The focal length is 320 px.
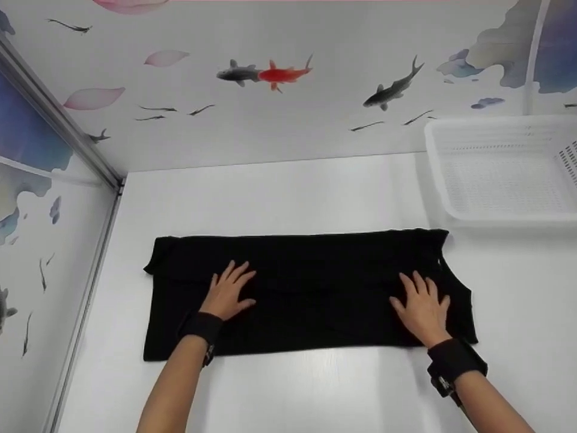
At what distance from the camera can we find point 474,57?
631mm

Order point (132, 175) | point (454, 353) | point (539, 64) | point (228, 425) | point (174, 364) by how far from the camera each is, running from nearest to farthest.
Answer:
point (174, 364), point (454, 353), point (228, 425), point (539, 64), point (132, 175)

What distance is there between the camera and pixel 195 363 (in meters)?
0.47

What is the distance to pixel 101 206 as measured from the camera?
85.0 centimetres

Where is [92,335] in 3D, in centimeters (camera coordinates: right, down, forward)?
(-41.2, 24.9, 64.7)

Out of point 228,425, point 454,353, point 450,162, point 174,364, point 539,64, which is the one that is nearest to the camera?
point 174,364

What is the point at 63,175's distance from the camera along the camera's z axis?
2.309 ft

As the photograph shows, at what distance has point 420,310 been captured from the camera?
1.879 feet

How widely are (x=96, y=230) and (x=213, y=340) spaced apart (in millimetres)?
511

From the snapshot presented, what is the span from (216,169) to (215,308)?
1.414 feet

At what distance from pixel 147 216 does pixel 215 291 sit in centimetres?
31.4

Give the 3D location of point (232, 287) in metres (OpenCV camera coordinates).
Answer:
(-0.111, 0.139, 0.620)

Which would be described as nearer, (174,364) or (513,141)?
(174,364)

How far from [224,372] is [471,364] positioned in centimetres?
42.0

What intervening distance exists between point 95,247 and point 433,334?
0.79 m

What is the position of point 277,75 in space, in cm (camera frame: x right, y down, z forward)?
(-2.3, -28.5, 64.6)

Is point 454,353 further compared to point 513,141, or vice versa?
point 513,141

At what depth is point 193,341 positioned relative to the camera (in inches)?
19.48

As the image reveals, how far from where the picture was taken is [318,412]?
0.57 meters

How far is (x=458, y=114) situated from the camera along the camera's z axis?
0.74m

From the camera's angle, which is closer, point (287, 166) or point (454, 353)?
point (454, 353)

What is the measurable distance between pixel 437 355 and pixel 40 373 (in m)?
0.75

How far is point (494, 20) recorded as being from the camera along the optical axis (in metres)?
0.58
